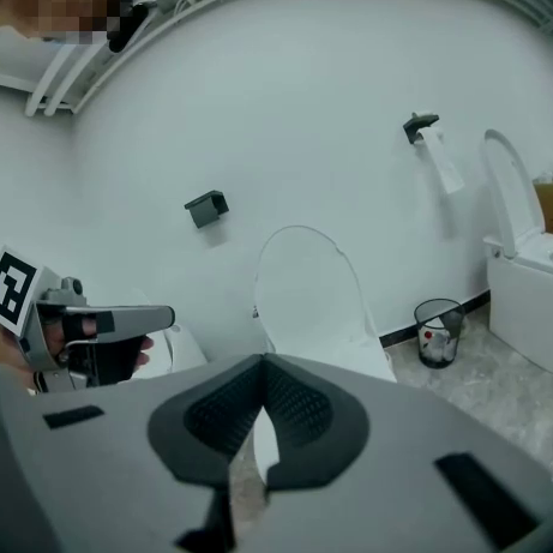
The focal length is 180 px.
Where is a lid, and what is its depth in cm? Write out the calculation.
Location: (305, 281)
Edge pixels: (256, 298), (356, 277)
Size in the image = √((356 - 256)² + (298 - 277)²) = 102 px
True size ≈ 33.6 cm
Distance = focal length · true size / size in the image = 180 · 33.6 / 102 = 59.3 cm
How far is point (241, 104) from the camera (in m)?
0.722
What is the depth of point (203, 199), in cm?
77.8
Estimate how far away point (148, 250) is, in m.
1.034
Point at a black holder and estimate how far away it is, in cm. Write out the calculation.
Location: (205, 206)
Edge pixels: (192, 217), (225, 199)
Size in the image = √((225 - 192)² + (217 - 199)²) = 38 px
True size ≈ 18.2 cm
Distance = focal length · true size / size in the image = 180 · 18.2 / 38 = 86.2 cm
